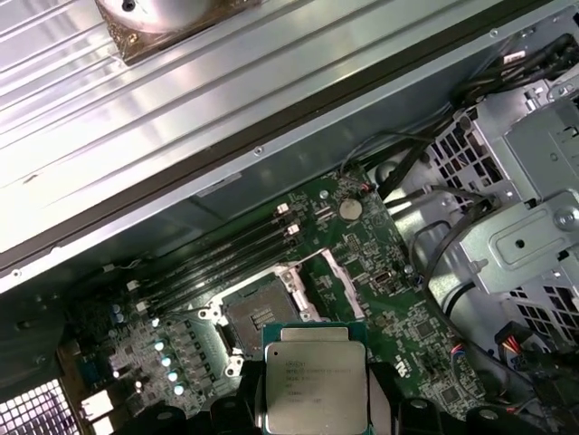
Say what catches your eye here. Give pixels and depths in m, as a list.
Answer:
- cpu cover (341, 282): 0.320 m

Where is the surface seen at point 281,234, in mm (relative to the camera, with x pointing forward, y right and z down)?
(323, -6, 10)

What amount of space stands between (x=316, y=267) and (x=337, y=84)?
0.18 meters

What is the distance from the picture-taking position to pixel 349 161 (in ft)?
1.09

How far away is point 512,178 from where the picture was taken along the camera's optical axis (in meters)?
0.25

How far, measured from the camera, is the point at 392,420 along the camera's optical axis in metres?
0.11

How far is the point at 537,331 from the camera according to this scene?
301mm

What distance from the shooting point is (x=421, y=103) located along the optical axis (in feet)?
0.88

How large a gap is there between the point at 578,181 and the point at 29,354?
39.7 cm

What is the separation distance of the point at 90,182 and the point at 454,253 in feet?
1.20

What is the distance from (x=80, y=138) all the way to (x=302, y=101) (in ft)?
0.96

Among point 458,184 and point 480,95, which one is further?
point 458,184

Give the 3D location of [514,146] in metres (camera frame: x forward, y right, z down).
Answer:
(0.246, 0.157, -0.053)

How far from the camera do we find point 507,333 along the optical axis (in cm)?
27.1

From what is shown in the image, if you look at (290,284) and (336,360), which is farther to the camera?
(290,284)

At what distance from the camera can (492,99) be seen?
0.829 feet

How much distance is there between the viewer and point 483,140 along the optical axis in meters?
0.25
